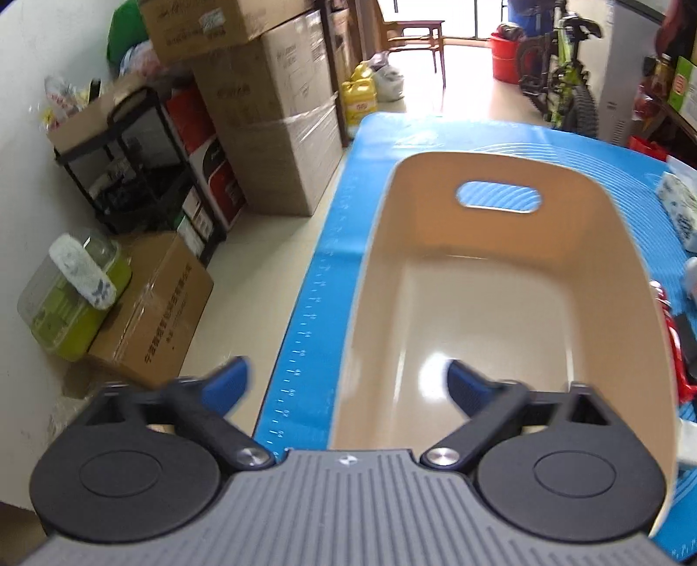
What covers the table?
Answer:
The table is covered with a blue mat that has white markings.
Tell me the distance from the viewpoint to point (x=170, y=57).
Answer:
0.558 m.
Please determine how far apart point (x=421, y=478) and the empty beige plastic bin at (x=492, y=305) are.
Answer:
0.269 m.
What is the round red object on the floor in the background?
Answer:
A red bucket
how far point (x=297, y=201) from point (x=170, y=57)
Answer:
0.610 m.
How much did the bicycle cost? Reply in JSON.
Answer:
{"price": null, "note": "can't tell from the photo"}
